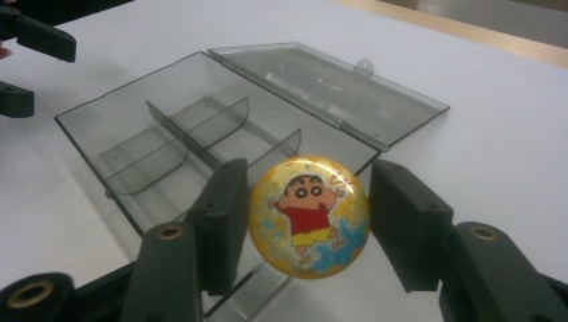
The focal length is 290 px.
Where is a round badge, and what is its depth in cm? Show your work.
Location: (308, 204)
Edges: (308, 157), (308, 278)
Apparent size = 278 - 157 = 121 px
Actual size ≈ 3.6 cm
Distance from the camera = focal length · actual size / apparent size = 290 · 3.6 / 121 = 8.6 cm
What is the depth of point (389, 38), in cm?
34.8
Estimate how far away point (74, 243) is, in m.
0.184
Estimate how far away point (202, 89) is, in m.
0.273
